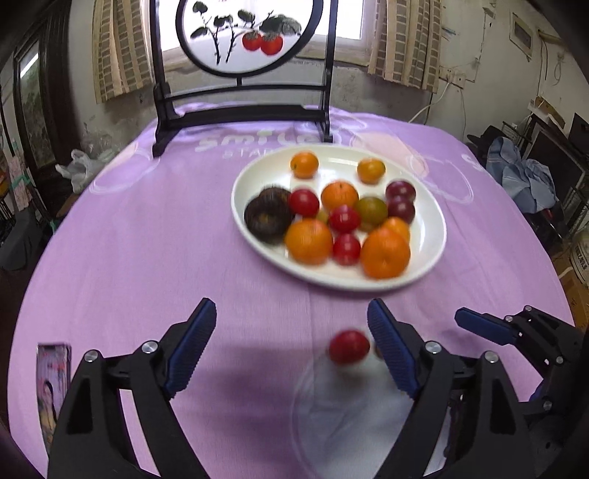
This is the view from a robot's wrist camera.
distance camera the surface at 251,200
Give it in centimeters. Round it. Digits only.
20
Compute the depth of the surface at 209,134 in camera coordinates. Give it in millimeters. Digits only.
418
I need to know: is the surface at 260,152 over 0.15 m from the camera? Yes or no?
yes
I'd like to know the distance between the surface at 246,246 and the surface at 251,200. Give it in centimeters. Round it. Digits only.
6
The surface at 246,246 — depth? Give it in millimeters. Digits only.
235
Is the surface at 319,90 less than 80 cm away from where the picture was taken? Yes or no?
yes
